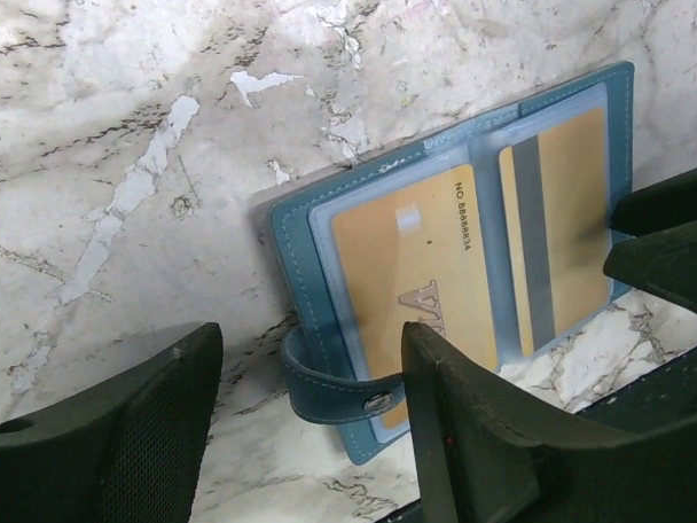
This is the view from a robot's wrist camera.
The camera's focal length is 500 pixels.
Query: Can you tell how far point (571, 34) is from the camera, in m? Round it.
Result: about 0.19 meters
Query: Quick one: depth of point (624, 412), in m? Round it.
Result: about 0.28 meters
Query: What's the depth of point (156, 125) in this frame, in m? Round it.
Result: about 0.13 meters
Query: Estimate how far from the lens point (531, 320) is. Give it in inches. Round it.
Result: about 8 inches
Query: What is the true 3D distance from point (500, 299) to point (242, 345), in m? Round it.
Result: about 0.10 meters
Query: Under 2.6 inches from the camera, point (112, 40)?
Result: no
